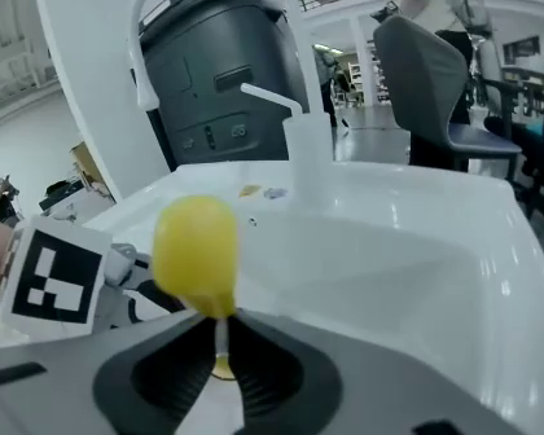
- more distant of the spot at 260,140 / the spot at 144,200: the spot at 260,140
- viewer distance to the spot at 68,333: 2.6 inches
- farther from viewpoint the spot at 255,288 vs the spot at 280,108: the spot at 280,108
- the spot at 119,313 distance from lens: 4.9 inches
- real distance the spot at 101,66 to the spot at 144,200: 22.3 inches
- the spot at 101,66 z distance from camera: 16.4 inches
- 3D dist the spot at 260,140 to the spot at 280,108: 4.6 inches
